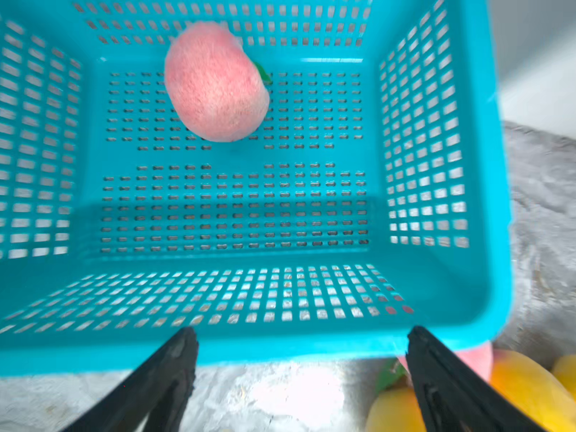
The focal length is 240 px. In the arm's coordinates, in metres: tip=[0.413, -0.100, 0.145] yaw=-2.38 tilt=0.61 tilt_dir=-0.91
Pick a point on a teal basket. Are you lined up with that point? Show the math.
Teal basket: pixel (308, 237)
Where the gripper would land if lowered vertically: (298, 304)
Offset right in the image: about 0.013 m
Offset up in the image: about 0.039 m
Image right, in the arm's axes = (cos(yaw), sin(yaw)) = (cos(-2.38), sin(-2.38)) = (-0.724, -0.690)
Image up, in the arm's axes = (-sin(yaw), cos(yaw)) = (0.690, -0.724)
Move = offset right * image right + offset up * image up = 0.013 * (-0.724, -0.690) + 0.039 * (0.690, -0.724) = (0.017, -0.037) m
Goal = tip + move = (0.413, -0.100) + (0.017, -0.037) = (0.430, -0.137) m
Length of the move = sqrt(0.017^2 + (-0.037)^2) = 0.041 m
Lined up (within 0.02 m)? 0.041 >= 0.02, so no
